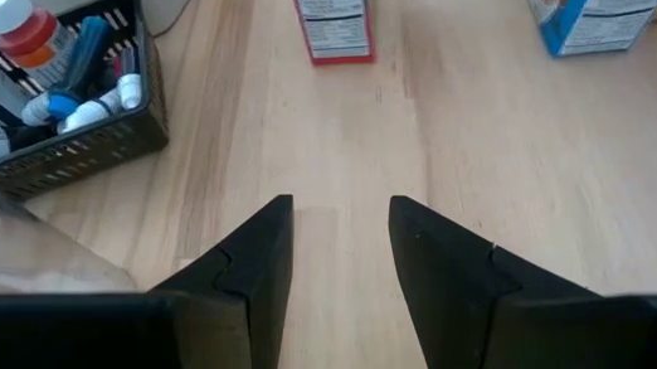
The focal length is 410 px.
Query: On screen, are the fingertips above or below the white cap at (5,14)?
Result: below
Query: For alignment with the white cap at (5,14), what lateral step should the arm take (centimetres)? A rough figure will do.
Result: 17 to the left
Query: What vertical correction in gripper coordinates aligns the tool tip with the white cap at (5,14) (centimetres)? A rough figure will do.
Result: 5 up
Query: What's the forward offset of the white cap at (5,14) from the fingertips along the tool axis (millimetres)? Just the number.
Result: 129
